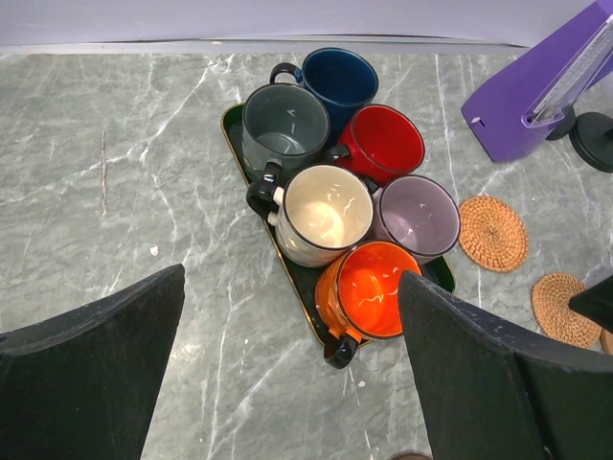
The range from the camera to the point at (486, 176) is 530 millimeters.
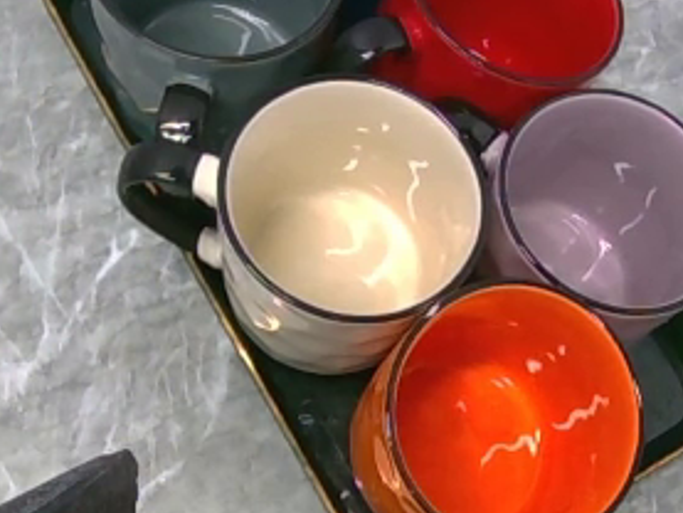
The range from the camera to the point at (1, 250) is 397 millimeters.
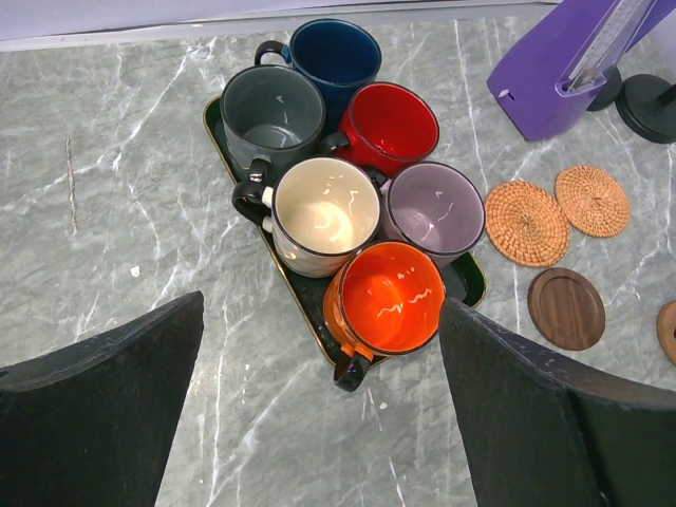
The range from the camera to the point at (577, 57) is 436 millimeters.
